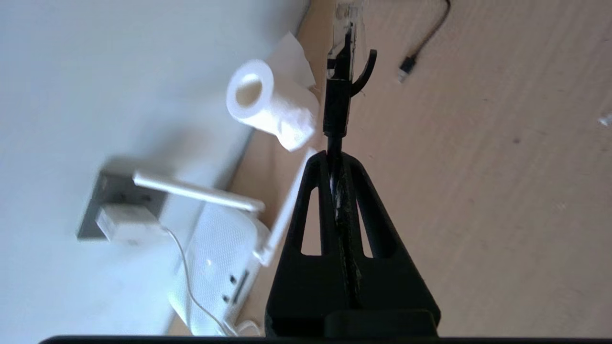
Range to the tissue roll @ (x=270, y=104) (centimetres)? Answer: Roughly 34.8 centimetres
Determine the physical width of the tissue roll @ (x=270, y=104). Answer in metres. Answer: Roughly 0.071 metres
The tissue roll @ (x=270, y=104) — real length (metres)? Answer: Roughly 0.124 metres
